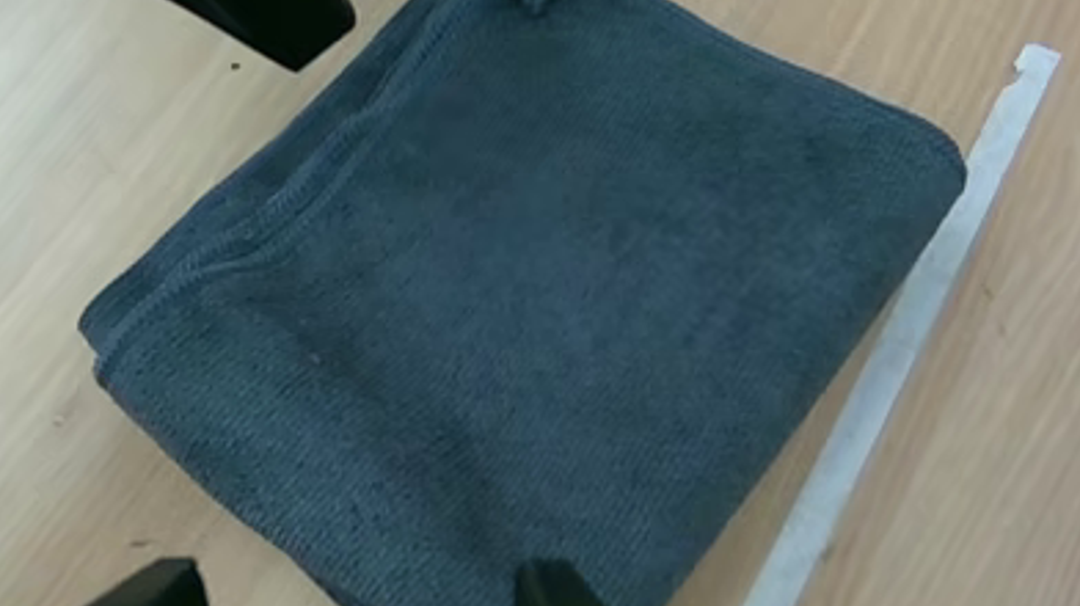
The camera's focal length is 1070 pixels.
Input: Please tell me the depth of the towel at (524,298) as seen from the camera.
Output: Around 315mm.
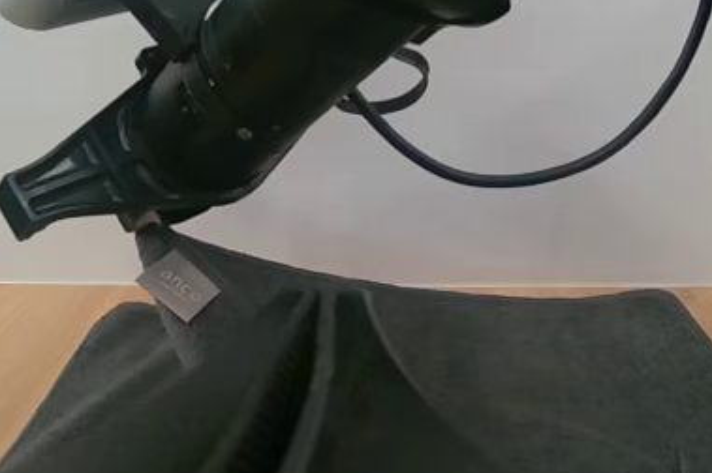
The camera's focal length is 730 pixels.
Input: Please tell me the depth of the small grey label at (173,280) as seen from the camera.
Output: Around 322mm.
